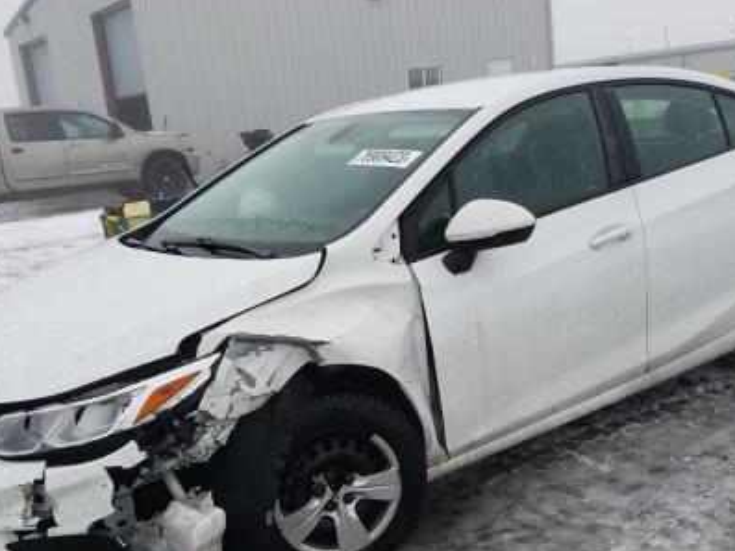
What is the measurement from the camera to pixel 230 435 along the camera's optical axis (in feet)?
8.78

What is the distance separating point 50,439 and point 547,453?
217 cm

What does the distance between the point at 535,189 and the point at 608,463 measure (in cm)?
121

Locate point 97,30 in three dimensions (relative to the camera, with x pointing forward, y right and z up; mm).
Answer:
(20777, -6096, 5518)

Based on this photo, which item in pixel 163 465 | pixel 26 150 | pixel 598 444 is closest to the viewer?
pixel 163 465

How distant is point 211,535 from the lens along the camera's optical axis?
2537 millimetres

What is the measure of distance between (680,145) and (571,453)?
4.84ft

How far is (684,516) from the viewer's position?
10.4ft

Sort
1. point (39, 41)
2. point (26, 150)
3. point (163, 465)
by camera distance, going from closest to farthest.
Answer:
point (163, 465)
point (26, 150)
point (39, 41)

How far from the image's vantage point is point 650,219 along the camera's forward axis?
3669 millimetres

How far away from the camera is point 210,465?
2.69 metres

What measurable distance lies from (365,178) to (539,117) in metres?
0.79

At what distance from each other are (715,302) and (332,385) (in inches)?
78.9

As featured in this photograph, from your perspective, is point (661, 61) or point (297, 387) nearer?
point (297, 387)

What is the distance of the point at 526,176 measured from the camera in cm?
349

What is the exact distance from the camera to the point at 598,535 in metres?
3.12

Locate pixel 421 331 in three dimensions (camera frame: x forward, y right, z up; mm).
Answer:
(3034, 185, -195)

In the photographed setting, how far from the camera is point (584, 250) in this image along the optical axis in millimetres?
3444

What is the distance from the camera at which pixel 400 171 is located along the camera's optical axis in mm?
3313

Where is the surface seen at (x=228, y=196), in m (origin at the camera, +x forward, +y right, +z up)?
(3.93, -0.60, 0.34)

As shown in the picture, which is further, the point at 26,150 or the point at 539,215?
the point at 26,150

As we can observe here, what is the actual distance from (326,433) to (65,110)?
1432 cm

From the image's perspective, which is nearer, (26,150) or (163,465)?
(163,465)
